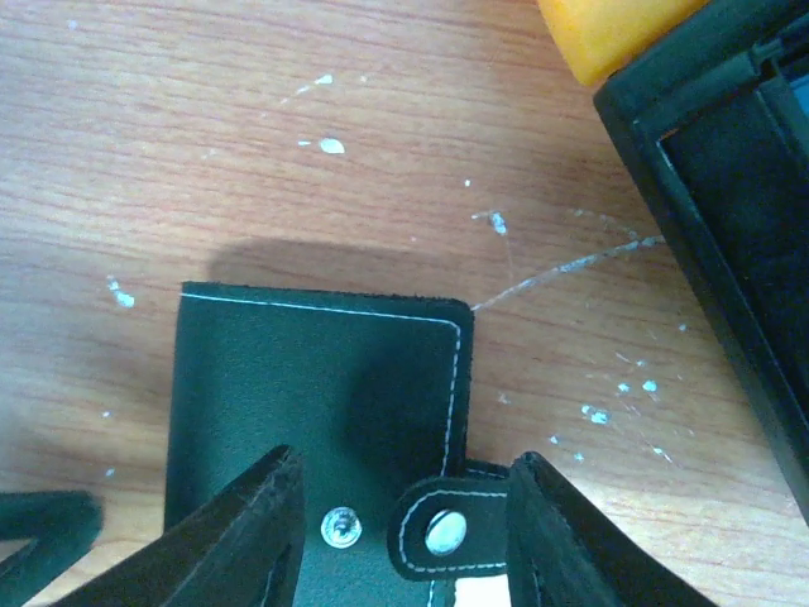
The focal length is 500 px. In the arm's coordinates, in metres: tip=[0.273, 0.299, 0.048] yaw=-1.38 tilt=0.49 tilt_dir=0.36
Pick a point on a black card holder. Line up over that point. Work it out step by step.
Black card holder: at (355, 380)
Spot straight below the gripper: (418, 446)
Error right in the image ≈ -0.013 m
Error up in the image ≈ 0.015 m
Image right, in the arm's axes = (cos(yaw), sin(yaw)) = (cos(-1.38), sin(-1.38)) = (0.190, -0.982)
Image up, in the arm's axes = (-sin(yaw), cos(yaw)) = (0.982, 0.190)
Move = error right · image right + error up · image up = -0.013 · (0.190, -0.982) + 0.015 · (0.982, 0.190) = (0.012, 0.016) m
Goal = tip + move = (0.273, 0.299) + (0.012, 0.016) = (0.285, 0.315) m
Length of the move = √(0.012² + 0.016²) = 0.02000 m
Lined up before the move (within 0.02 m)? 0.02000 ≥ 0.02, so no
